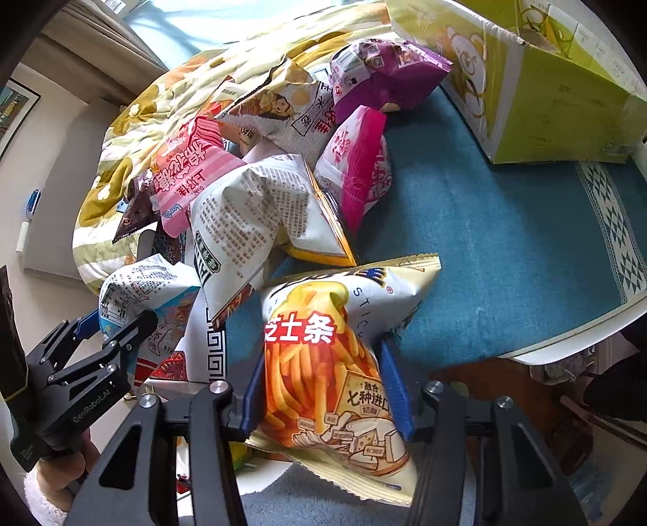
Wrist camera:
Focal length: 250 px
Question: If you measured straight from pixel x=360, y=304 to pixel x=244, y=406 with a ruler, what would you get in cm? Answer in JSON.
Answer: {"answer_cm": 5.9}

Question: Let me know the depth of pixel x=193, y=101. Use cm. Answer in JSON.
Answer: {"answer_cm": 64.8}

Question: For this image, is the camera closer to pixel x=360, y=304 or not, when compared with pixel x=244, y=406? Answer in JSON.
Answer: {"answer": false}

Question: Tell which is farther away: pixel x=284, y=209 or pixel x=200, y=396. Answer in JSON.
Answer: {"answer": "pixel x=284, y=209"}

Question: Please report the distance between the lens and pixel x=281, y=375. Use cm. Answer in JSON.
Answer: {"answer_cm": 8.2}

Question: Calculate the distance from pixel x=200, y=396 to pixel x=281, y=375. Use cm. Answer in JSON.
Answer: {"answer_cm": 3.0}

